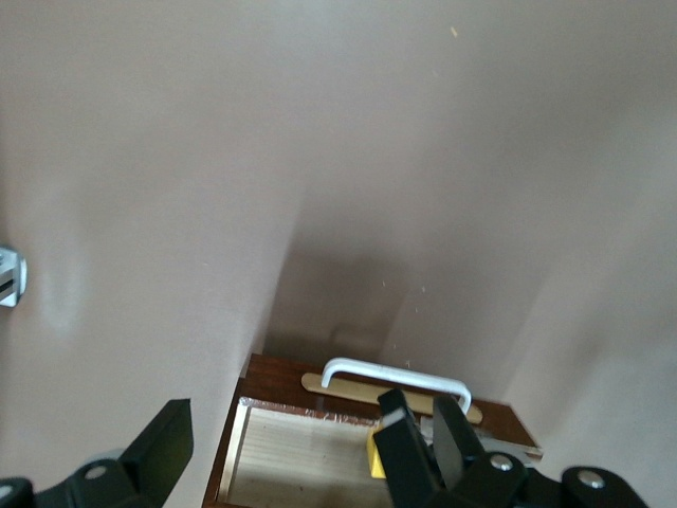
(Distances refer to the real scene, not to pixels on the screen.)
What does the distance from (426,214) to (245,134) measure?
242mm

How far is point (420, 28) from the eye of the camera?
44.3cm

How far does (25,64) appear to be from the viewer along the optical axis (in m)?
0.441

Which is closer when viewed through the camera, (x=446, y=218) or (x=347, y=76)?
(x=347, y=76)

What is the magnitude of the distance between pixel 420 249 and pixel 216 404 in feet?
1.268

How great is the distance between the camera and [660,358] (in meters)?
0.624

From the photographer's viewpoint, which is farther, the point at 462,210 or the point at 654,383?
the point at 654,383

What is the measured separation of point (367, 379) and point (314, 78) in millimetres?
346

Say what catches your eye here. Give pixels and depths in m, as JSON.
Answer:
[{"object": "handle", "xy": [392, 373], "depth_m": 0.437}]

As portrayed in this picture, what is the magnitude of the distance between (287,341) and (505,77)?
43.6cm

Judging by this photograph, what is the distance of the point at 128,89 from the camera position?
45.4 cm

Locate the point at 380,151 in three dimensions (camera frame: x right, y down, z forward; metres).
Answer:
(0.047, -0.124, 0.491)

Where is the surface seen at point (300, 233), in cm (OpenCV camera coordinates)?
(-5.1, -2.9, 52.6)

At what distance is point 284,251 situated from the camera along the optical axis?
534 millimetres

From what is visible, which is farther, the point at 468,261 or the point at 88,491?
the point at 468,261

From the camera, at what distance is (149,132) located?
0.473 meters

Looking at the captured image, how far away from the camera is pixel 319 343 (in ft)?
1.931

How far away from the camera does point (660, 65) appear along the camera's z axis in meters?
0.465
